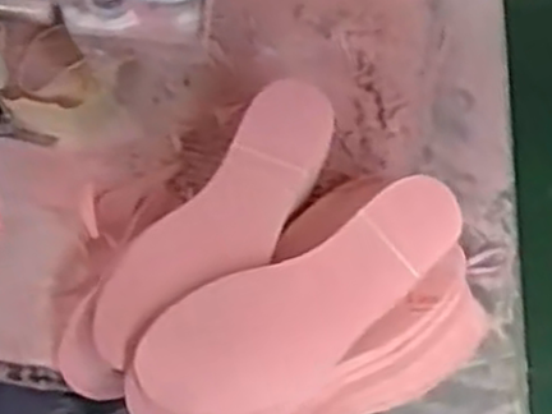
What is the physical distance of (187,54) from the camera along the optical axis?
0.589 m

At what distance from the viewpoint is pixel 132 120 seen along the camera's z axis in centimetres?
68.0

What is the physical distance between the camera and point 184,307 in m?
0.541

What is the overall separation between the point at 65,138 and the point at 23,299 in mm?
117

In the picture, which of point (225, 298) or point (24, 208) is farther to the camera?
point (24, 208)

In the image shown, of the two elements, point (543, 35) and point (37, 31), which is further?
point (543, 35)

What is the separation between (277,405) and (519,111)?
33.1 cm

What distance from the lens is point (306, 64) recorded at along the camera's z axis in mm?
690

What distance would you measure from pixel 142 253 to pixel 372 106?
21.2 centimetres

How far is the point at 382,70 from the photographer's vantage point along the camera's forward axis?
0.689 meters

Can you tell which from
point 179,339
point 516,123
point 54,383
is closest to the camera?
point 179,339

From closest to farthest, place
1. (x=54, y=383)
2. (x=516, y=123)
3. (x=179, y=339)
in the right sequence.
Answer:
(x=179, y=339) → (x=54, y=383) → (x=516, y=123)

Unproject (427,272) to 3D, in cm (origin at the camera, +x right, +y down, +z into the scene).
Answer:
(8.9, 3.9, 55.9)

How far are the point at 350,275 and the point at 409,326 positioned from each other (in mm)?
54

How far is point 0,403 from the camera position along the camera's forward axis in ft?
2.205

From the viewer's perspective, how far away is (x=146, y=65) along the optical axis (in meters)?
0.688

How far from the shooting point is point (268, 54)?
2.267ft

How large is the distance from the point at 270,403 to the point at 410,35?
1.019ft

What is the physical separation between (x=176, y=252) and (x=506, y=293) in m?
0.240

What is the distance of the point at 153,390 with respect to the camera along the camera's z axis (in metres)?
0.528

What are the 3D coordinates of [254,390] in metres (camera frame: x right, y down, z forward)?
(-0.012, 0.103, 0.533)

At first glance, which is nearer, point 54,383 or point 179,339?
point 179,339

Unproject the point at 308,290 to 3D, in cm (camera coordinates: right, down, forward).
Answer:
(1.9, 4.9, 55.2)
